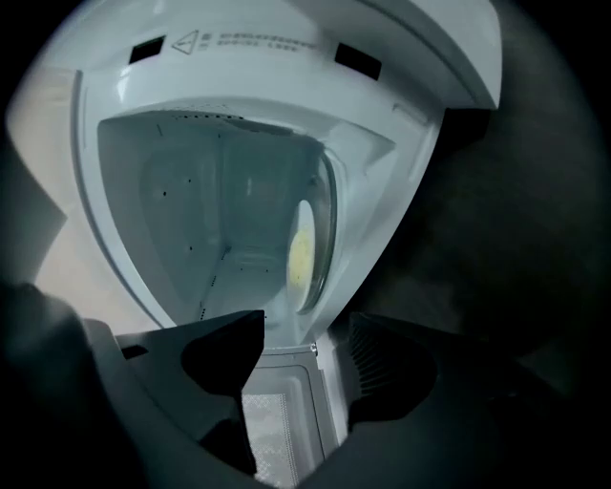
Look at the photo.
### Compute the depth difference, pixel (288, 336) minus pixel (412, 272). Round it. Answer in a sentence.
Taking pixel (412, 272) as the reference, pixel (288, 336) is farther away by 11 cm.

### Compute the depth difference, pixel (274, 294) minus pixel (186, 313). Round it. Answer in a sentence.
Taking pixel (186, 313) as the reference, pixel (274, 294) is farther away by 12 cm.

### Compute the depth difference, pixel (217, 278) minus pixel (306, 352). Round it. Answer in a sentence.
Taking pixel (306, 352) as the reference, pixel (217, 278) is farther away by 7 cm.

